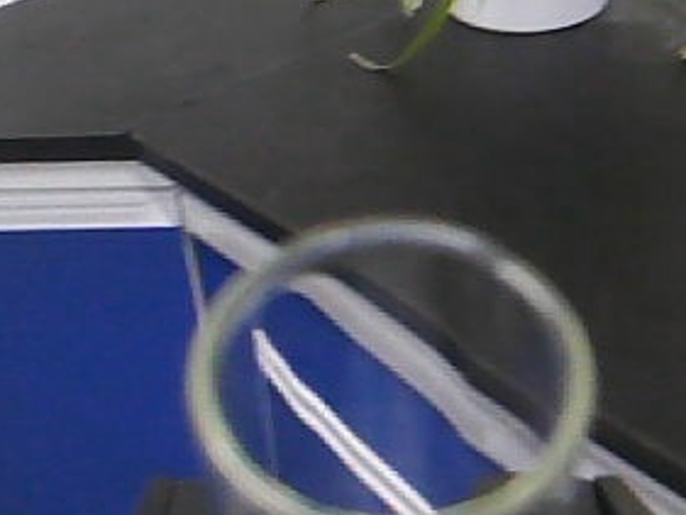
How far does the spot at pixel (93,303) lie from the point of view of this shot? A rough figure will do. 102 centimeters
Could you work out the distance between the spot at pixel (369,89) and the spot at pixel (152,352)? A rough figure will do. 31 centimeters
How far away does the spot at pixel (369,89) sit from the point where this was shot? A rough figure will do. 92 centimeters
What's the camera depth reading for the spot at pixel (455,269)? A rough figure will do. 11 centimeters
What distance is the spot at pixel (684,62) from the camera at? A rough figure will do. 92 centimeters
